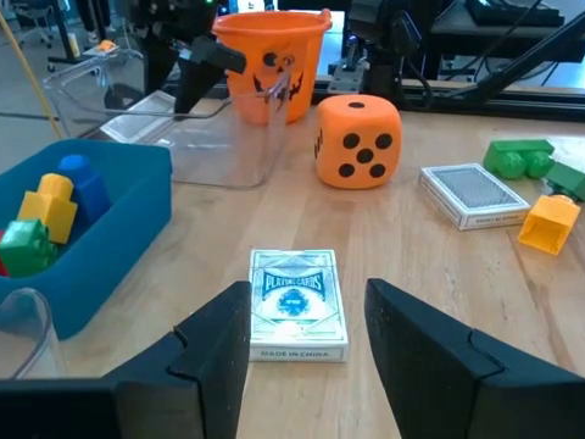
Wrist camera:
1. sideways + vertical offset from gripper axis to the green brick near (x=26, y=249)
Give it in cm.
Left: 16.8cm and down: 4.7cm.
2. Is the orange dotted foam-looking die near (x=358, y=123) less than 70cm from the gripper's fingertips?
Yes.
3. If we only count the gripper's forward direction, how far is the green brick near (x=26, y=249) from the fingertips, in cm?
13.6cm.
